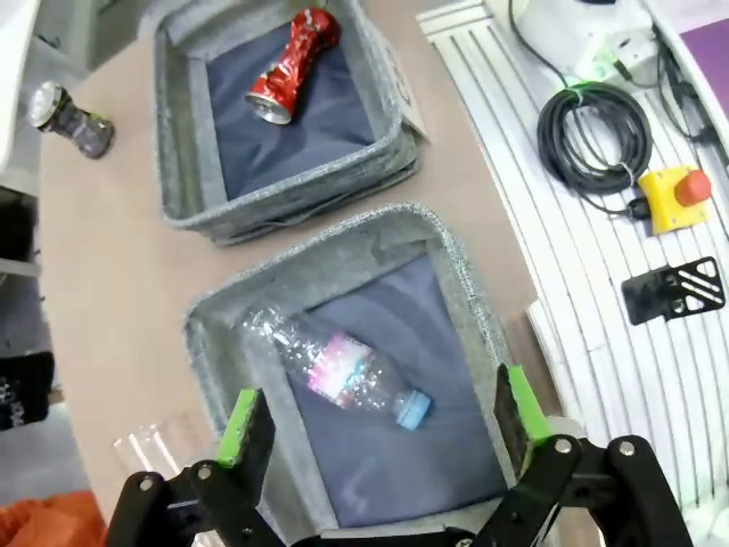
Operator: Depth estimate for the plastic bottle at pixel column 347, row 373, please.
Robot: 12.3 inches.
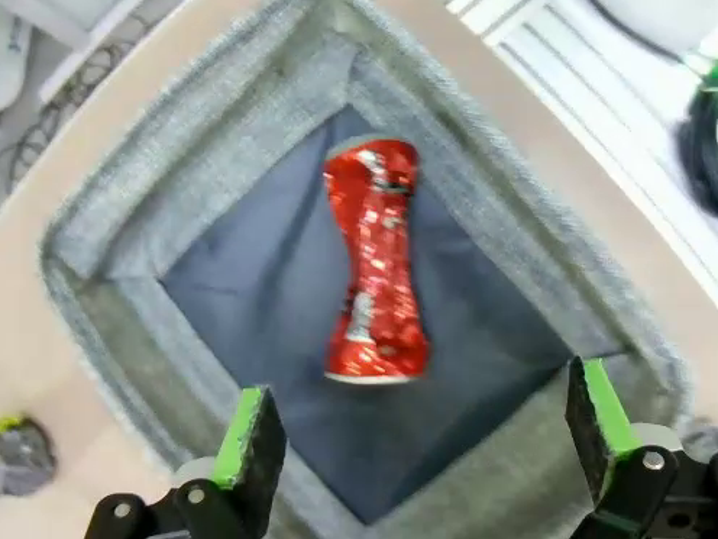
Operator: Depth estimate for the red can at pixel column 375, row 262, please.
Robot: 10.1 inches.
